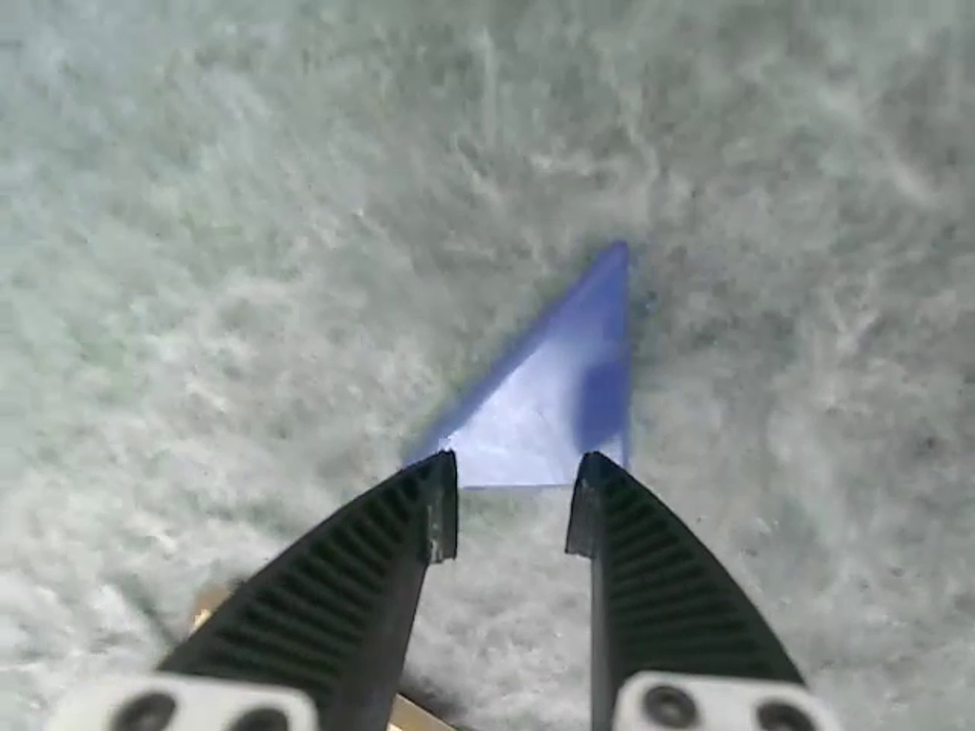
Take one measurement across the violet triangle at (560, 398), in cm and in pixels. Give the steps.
Real size: about 3.3 cm
Edges: (510, 349), (625, 462)
Apparent size = sqrt((625 - 510)^2 + (462 - 349)^2) = 161 px
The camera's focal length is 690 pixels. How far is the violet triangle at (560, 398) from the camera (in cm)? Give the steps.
Depth = focal length * real size / apparent size = 690 * 3.3 / 161 = 14.1 cm
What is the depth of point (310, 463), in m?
0.152
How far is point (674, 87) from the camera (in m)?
0.115
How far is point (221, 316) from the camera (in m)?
0.143
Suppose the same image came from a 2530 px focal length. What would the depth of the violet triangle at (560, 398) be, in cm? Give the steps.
Depth = focal length * real size / apparent size = 2530 * 3.3 / 161 = 51.9 cm
